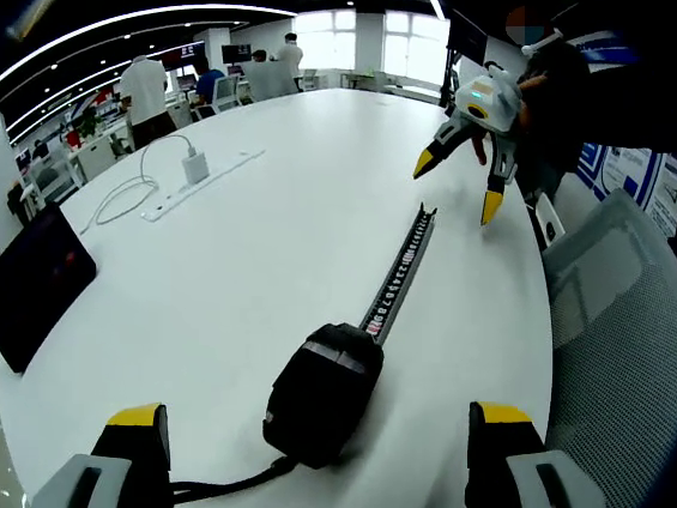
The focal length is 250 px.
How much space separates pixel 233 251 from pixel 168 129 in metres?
2.981

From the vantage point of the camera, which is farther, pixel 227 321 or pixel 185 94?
pixel 185 94

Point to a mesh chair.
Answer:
[634, 304]

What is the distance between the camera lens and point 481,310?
23.8 cm

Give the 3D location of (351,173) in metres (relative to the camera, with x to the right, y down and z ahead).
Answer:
(0.025, -0.150, 0.454)

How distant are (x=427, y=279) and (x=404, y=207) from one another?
14.5cm

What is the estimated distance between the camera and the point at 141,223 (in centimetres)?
33.3

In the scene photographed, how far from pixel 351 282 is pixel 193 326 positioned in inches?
6.48

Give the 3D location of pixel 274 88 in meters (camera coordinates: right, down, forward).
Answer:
(-0.405, -1.129, 1.408)

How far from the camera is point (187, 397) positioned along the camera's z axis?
0.157m

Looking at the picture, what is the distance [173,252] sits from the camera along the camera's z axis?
0.927 feet

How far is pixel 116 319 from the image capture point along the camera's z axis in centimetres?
20.0

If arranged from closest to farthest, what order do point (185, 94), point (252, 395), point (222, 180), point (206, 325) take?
point (252, 395), point (206, 325), point (222, 180), point (185, 94)

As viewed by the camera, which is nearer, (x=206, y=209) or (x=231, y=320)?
(x=231, y=320)

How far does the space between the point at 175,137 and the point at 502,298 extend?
107.1 centimetres

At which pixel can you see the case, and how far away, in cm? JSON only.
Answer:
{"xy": [320, 388], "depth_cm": 10.3}

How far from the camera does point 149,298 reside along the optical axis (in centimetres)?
22.6

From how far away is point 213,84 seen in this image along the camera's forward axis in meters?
2.298

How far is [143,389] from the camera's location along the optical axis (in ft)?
0.497
